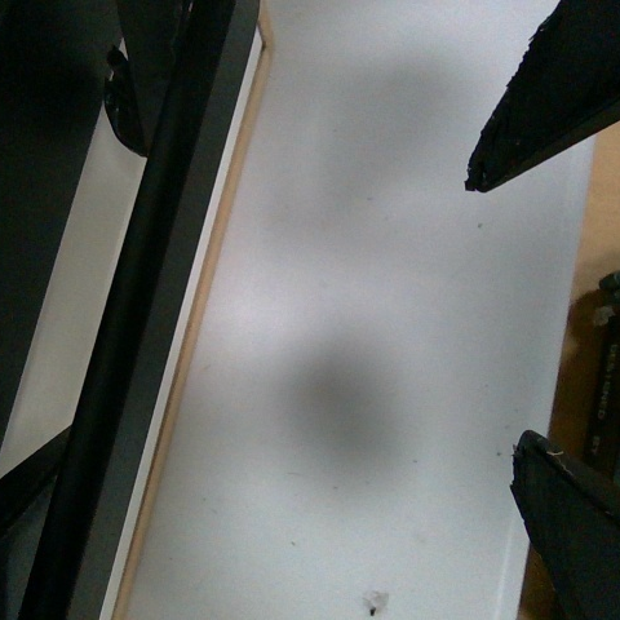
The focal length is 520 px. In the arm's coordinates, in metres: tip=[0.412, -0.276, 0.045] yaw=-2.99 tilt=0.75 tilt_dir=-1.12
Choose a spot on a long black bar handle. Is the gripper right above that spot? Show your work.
Long black bar handle: pixel (144, 336)
Going straight down, the gripper lands at: (342, 421)
Error right in the image ≈ -0.016 m
Error up in the image ≈ 0.012 m
Image right, in the arm's axes = (cos(yaw), sin(yaw)) = (cos(-2.99), sin(-2.99)) = (-0.989, -0.151)
Image up, in the arm's axes = (-sin(yaw), cos(yaw)) = (0.151, -0.989)
Move = error right * image right + error up * image up = -0.016 * (-0.989, -0.151) + 0.012 * (0.151, -0.989) = (0.018, -0.009) m
Goal = tip + move = (0.412, -0.276) + (0.018, -0.009) = (0.430, -0.285) m
Length of the move = sqrt(0.018^2 + (-0.009)^2) = 0.02012 m
Lined up (within 0.02 m)? 0.02012 >= 0.02, so no
